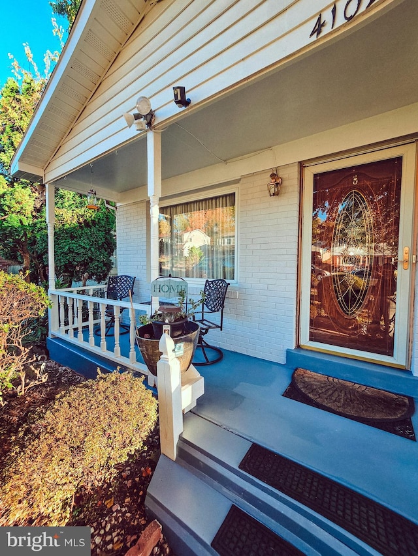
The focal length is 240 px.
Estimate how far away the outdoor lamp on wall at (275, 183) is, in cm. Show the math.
Edges: (276, 170), (271, 196)
Actual size: about 31.8 cm
Apparent size = sqrt((276 - 271)^2 + (196 - 170)^2) = 26 px
Depth = focal length * actual size / apparent size = 240 * 31.8 / 26 = 293.5 cm
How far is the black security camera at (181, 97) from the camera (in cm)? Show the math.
Edges: (175, 86), (185, 108)
Actual size: about 18.9 cm
Apparent size = sqrt((185 - 175)^2 + (108 - 86)^2) = 24 px
Depth = focal length * actual size / apparent size = 240 * 18.9 / 24 = 189.0 cm
